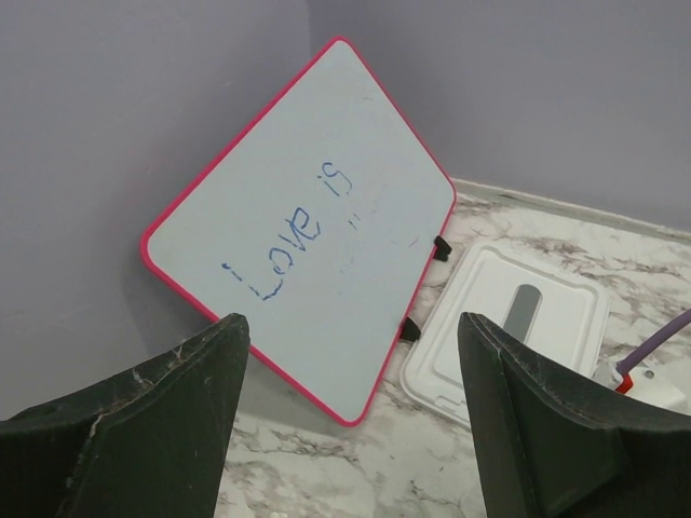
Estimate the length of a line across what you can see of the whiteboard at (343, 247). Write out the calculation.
Physical size: about 29.4 cm
Opposite edges: (234, 140), (408, 310)
Size in pixels = sqrt((408 - 234)^2 + (310 - 140)^2) = 243 px
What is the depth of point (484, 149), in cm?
77.9
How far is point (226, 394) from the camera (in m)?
0.122
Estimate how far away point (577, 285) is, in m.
0.672
